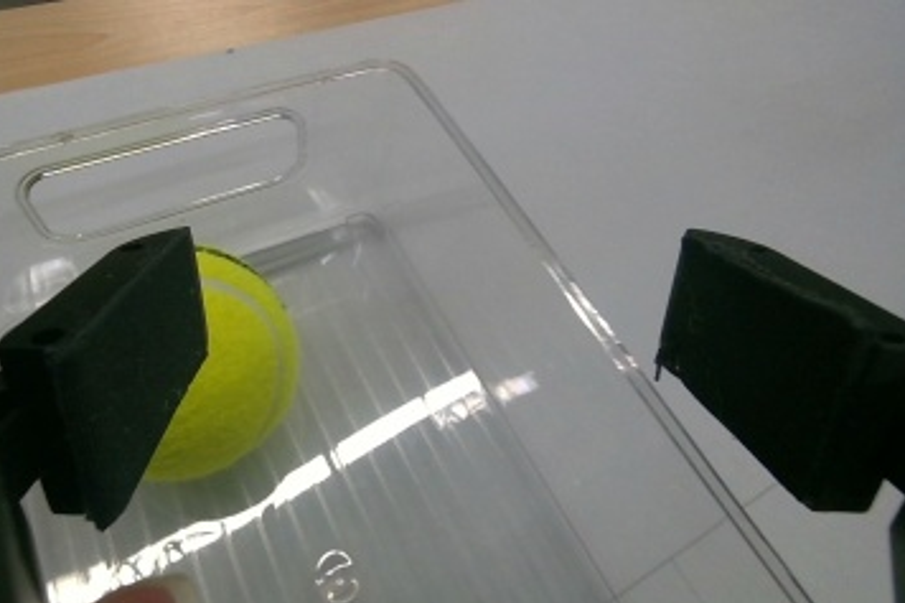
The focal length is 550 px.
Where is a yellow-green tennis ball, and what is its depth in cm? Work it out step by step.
Pixel: (230, 382)
Edges: (212, 473), (257, 274)
Apparent span = √((257 - 212)² + (473 - 274)²) = 204 px
True span ≈ 5.5 cm
Depth = focal length · true span / apparent span = 550 · 5.5 / 204 = 14.8 cm
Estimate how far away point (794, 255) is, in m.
0.265
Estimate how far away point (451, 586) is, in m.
0.170
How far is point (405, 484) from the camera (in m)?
0.183
